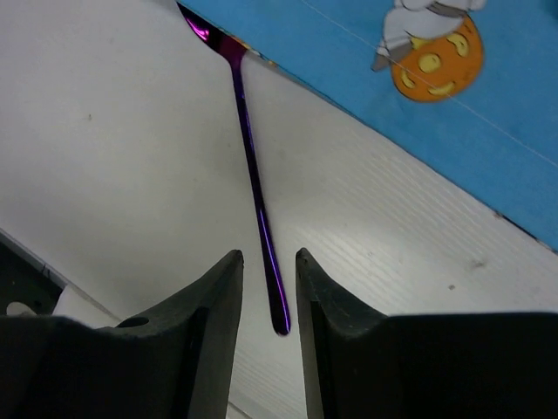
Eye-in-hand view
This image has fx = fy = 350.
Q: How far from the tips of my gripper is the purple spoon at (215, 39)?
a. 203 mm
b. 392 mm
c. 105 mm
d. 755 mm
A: c
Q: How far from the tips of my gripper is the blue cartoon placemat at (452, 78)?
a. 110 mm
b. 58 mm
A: a
